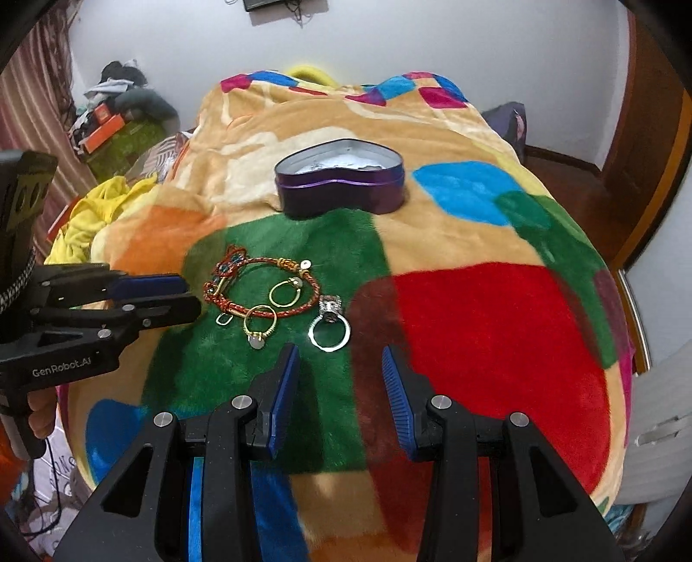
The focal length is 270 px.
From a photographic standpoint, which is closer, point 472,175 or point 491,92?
point 472,175

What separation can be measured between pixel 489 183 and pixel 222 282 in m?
0.23

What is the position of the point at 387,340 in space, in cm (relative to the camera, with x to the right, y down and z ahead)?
(2.4, 2.7, 12.8)

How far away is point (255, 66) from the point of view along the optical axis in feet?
3.48

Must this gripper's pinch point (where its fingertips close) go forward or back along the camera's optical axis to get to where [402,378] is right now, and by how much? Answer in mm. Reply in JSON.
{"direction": "back", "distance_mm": 39}

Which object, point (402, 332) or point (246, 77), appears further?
point (246, 77)

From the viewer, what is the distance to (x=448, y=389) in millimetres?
107

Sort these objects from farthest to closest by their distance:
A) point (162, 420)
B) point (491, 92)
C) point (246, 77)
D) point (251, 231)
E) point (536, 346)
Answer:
1. point (491, 92)
2. point (246, 77)
3. point (251, 231)
4. point (536, 346)
5. point (162, 420)

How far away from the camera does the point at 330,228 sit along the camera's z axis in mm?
183

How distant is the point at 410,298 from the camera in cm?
13.8

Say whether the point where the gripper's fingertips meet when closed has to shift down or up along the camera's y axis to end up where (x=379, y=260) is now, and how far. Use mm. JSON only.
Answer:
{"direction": "up", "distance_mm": 52}

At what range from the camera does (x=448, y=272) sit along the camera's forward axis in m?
0.14

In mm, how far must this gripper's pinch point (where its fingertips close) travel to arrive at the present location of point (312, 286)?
48

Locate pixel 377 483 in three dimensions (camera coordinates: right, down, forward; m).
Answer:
(0.017, 0.084, 0.090)

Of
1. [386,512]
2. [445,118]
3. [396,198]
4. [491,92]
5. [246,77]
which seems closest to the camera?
[386,512]

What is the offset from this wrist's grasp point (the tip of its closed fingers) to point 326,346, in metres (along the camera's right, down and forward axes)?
(-0.006, -0.007, 0.003)

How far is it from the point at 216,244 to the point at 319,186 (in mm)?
95

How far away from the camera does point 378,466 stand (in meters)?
0.10

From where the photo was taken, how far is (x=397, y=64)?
1.01 metres

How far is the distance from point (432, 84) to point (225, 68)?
125.8cm

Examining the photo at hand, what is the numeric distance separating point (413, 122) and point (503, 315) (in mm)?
296

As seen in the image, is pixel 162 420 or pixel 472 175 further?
pixel 472 175

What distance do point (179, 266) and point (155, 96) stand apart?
180.6cm

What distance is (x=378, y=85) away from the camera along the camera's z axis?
2.009ft

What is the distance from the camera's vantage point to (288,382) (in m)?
0.09

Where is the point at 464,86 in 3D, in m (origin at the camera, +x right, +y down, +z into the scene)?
(0.694, -1.093, 1.029)
